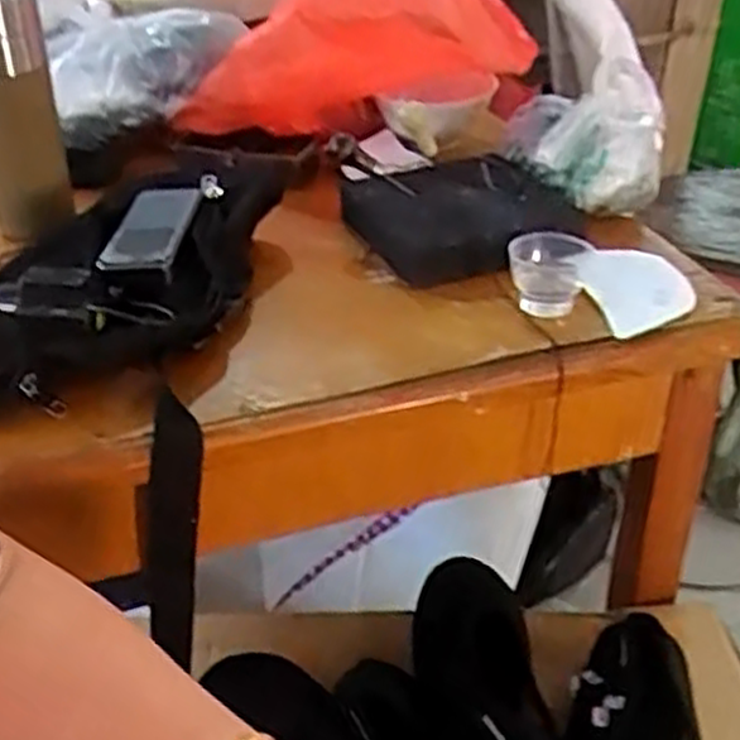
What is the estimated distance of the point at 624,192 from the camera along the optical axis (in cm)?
74.5

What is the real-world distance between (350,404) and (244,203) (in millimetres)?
279

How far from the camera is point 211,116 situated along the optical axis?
93.0 cm

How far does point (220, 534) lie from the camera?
621 millimetres

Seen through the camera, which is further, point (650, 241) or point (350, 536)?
point (350, 536)

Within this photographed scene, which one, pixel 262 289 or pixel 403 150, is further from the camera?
pixel 403 150

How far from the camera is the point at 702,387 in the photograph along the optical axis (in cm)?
67.8

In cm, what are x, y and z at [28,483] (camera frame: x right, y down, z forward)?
(-20.6, 6.8, 56.0)

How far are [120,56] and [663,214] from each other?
0.632m

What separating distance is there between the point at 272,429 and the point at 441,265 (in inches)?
8.37

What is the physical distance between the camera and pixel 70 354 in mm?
566

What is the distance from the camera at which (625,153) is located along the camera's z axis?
2.453ft

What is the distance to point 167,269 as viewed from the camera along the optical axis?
2.110ft

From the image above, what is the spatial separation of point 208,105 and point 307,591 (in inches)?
22.06

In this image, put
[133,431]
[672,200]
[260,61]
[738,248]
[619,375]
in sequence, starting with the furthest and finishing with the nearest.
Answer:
[672,200], [738,248], [260,61], [619,375], [133,431]

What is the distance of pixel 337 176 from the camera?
2.737ft

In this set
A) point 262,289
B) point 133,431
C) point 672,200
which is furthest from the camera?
point 672,200

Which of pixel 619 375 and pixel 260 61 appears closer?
pixel 619 375

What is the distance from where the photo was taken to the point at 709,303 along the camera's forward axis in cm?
66.2

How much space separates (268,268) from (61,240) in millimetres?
180

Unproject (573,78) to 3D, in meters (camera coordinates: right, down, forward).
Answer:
(0.256, -0.365, 1.199)

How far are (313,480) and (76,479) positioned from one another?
15.2cm

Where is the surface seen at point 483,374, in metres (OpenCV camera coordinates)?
(0.072, 0.003, 0.606)
